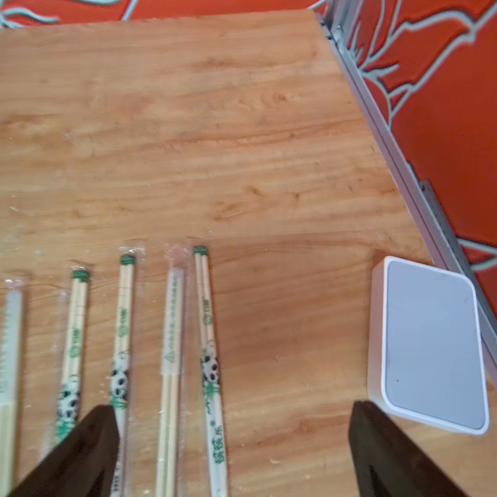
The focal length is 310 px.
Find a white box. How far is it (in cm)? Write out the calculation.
Pixel: (425, 345)
Edge pixels: (427, 423), (432, 267)
Size in the image = sqrt((432 - 427)^2 + (423 - 267)^2) = 156 px
True size: about 10.4 cm
Depth = focal length * true size / size in the image = 310 * 10.4 / 156 = 20.7 cm
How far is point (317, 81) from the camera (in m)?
0.36
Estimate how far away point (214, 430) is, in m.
0.20
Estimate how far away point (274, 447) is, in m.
0.20
